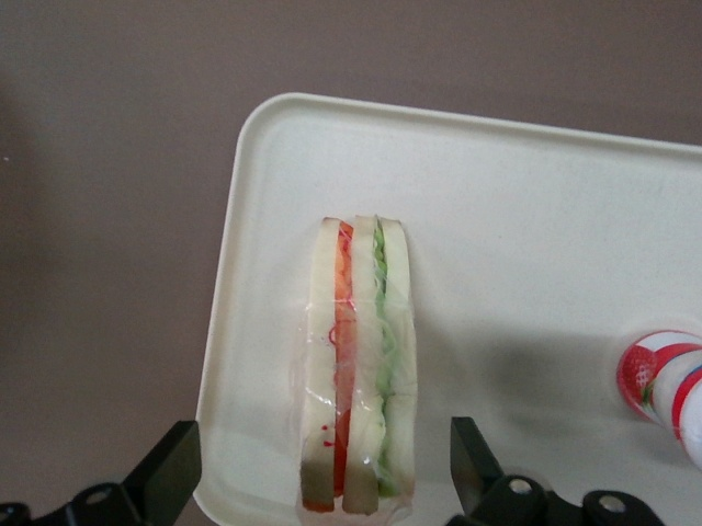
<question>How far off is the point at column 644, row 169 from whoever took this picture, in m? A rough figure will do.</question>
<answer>0.22 m.</answer>
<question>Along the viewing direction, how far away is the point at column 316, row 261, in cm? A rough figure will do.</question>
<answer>20 cm.</answer>
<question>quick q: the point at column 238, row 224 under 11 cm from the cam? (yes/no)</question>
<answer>No.</answer>
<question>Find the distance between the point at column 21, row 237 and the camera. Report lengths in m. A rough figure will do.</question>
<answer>0.29 m.</answer>
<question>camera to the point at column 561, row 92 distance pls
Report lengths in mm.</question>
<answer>227 mm.</answer>
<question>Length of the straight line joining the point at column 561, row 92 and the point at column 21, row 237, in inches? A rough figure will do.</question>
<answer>14 in.</answer>
